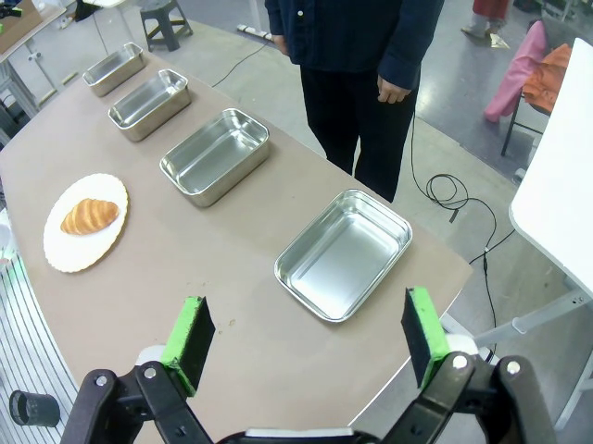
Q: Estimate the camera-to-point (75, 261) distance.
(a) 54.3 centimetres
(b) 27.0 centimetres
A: a
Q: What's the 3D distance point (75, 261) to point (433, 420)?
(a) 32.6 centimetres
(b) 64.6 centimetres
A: b
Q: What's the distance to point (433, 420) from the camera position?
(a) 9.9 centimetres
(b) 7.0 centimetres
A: b
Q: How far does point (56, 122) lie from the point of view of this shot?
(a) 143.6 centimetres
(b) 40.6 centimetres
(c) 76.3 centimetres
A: c
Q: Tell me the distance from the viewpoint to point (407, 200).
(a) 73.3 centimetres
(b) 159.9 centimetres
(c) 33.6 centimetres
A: b
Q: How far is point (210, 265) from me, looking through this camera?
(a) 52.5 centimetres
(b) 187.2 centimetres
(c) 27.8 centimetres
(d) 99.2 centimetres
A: a
